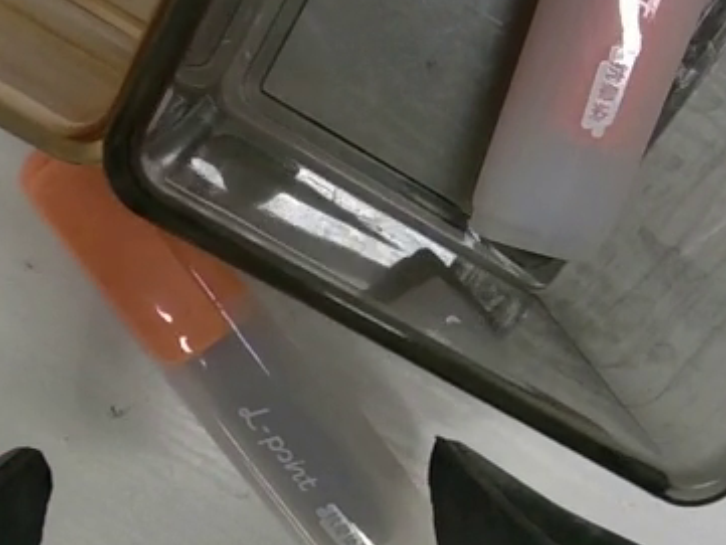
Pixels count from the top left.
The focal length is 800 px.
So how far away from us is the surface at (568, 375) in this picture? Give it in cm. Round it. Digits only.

11

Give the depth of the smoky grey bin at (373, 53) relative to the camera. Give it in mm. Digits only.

140

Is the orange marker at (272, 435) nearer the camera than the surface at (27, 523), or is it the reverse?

surface at (27, 523)

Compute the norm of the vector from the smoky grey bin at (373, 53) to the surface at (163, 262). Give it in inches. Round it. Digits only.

2

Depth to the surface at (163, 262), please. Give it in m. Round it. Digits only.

0.14

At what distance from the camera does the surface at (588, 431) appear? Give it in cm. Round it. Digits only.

9

